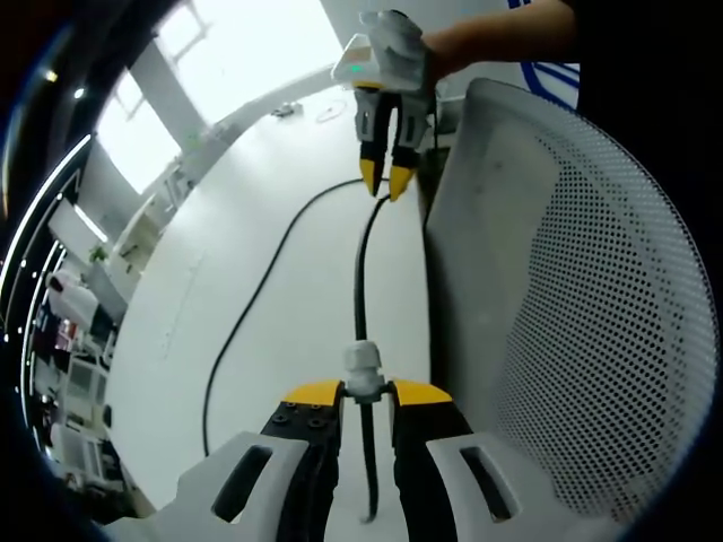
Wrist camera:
Prompt: Pixel (250,190): how much farther than pixel (445,409), in centimeters? Digits only.
Response: 58.3

Prompt: Find the real distance, not the image one, between pixel (442,235) and pixel (214,393). In centimeters, please. Digits only.
Response: 43.4

Prompt: Looking at this photo, what's the depth of pixel (302,198), in centimeters? Digits only.
Response: 51.4

